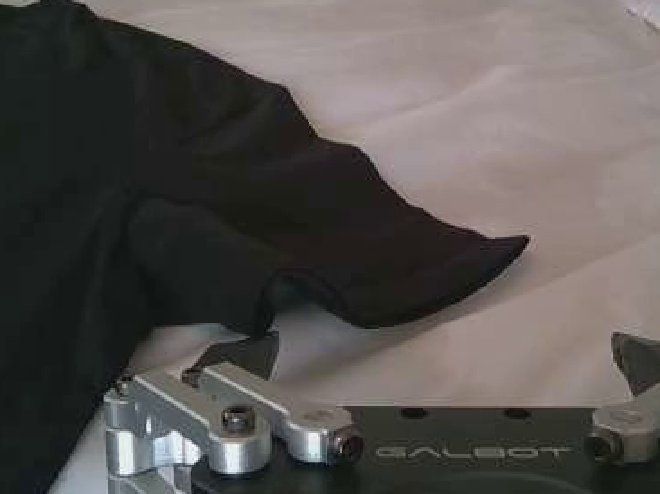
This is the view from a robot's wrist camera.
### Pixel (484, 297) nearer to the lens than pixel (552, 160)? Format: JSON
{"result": true}

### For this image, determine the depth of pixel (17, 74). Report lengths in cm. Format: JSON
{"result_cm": 39.7}

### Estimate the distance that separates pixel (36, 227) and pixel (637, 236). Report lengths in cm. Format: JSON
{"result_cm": 29.7}

